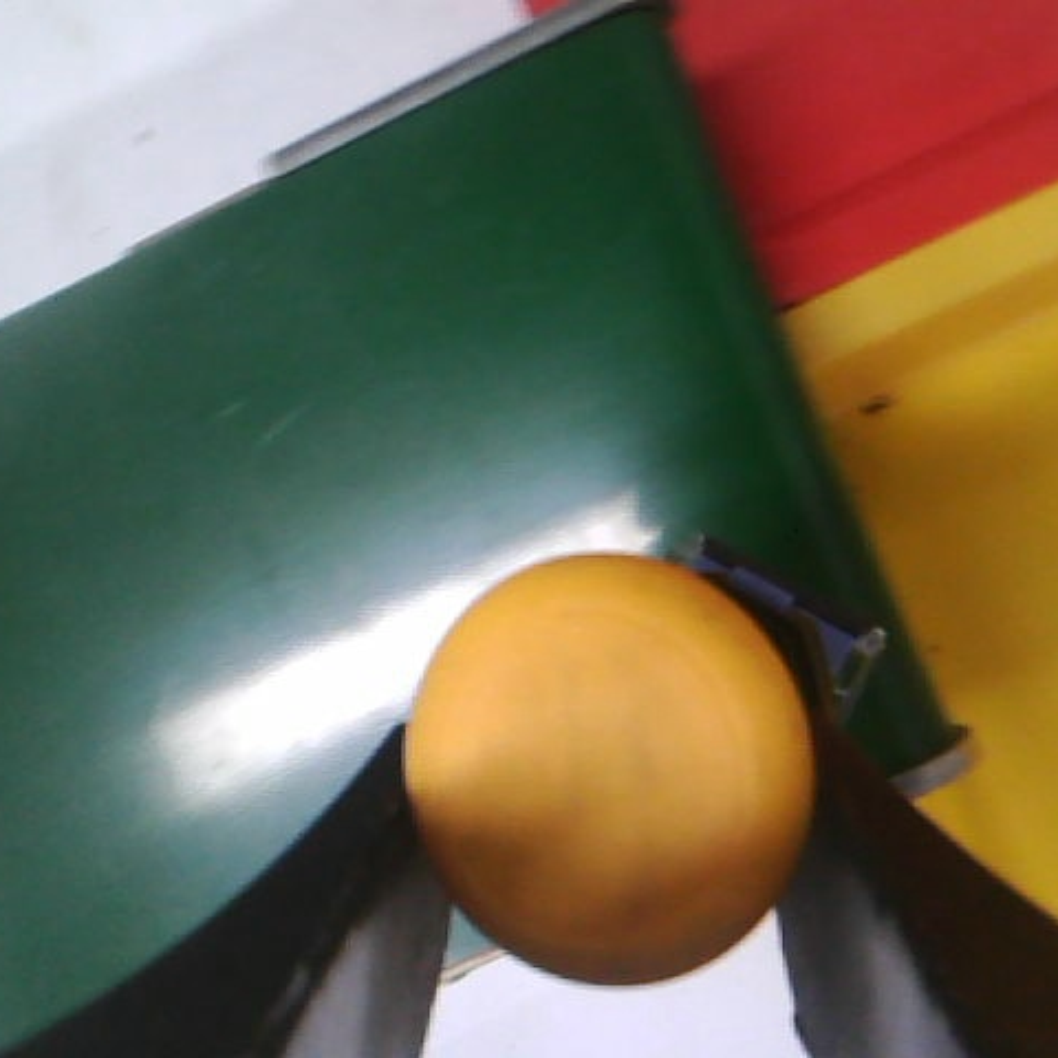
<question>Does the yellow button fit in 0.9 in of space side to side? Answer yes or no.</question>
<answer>no</answer>
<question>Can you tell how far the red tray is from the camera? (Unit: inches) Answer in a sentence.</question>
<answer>The red tray is at a depth of 10.1 in.</answer>
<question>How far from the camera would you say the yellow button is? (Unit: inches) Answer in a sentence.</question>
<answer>Looking through the camera, the yellow button is about 3.8 in away.</answer>
